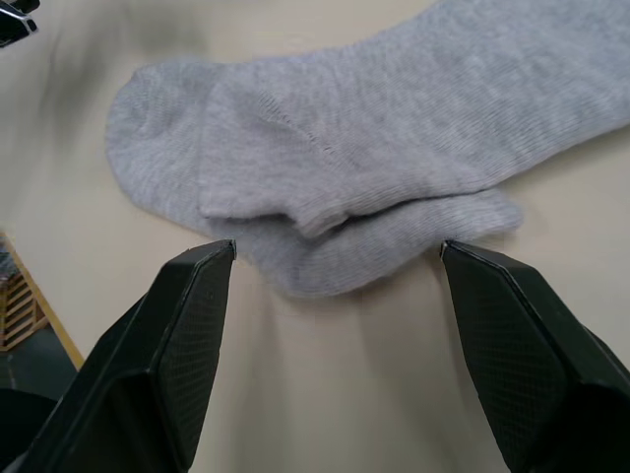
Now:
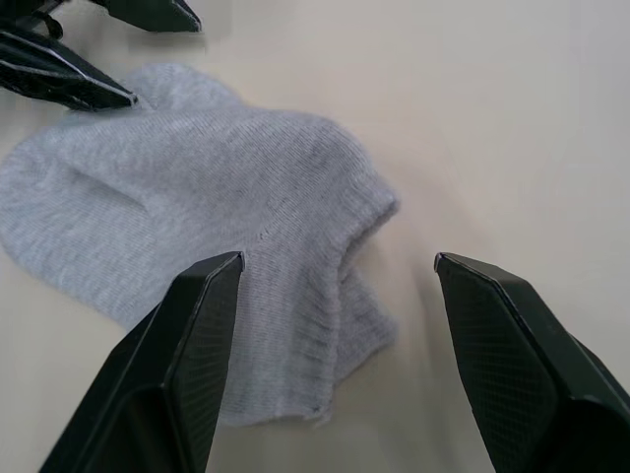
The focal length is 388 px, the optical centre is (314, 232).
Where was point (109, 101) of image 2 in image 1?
moved
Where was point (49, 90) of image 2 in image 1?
moved
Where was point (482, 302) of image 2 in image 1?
on the gripper
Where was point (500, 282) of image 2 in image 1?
on the gripper
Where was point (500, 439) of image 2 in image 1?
on the gripper
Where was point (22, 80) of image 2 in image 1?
moved
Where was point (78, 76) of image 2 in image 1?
moved
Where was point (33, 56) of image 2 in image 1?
moved
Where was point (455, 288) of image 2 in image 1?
on the gripper
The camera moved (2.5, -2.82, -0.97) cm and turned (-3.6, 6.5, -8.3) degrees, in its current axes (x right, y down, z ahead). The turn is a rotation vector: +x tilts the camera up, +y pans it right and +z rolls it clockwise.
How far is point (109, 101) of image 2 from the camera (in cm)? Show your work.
Match in image 1: it moved, so can't triangulate
Depth ≈ 15.2 cm
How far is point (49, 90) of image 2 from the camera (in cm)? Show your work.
Match in image 1: it moved, so can't triangulate
Depth ≈ 15.2 cm
